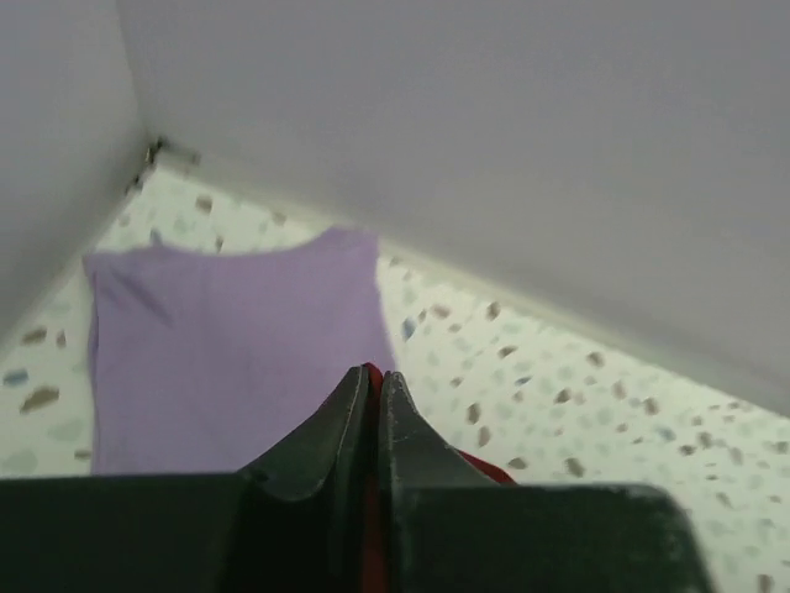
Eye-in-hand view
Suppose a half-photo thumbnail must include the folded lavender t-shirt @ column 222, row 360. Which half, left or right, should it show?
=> Left
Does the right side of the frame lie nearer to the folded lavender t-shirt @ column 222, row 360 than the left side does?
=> No
